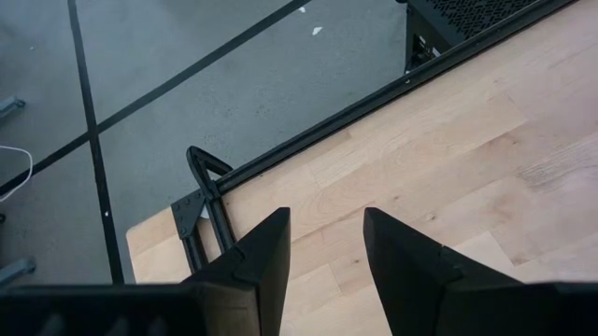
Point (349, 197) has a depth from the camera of 16.6 in.
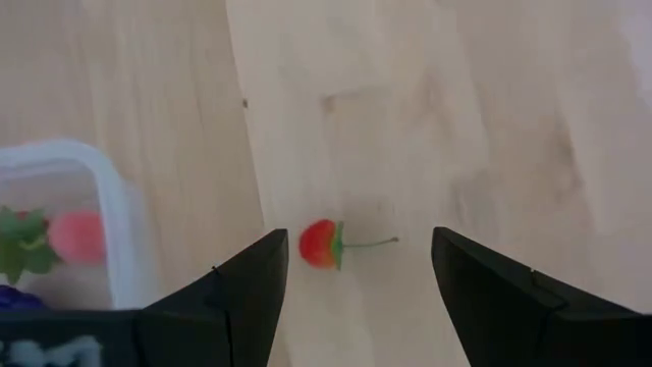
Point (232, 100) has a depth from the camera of 8.0 in.
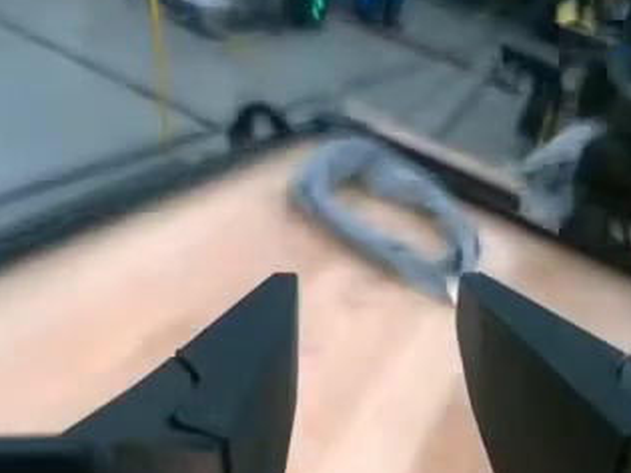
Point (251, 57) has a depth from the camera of 148.1 in.
